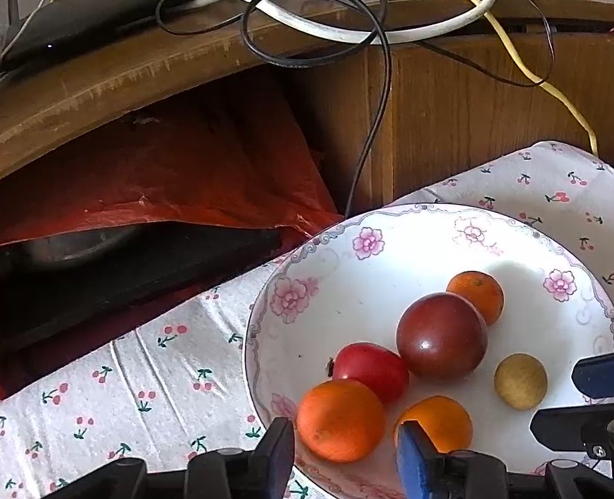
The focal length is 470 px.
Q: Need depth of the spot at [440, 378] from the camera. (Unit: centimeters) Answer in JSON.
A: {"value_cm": 19.7}
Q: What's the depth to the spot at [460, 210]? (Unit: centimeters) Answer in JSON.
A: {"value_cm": 26.1}
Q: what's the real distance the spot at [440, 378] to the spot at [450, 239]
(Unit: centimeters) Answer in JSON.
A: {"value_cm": 9.4}
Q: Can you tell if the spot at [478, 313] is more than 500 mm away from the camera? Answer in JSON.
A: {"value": false}
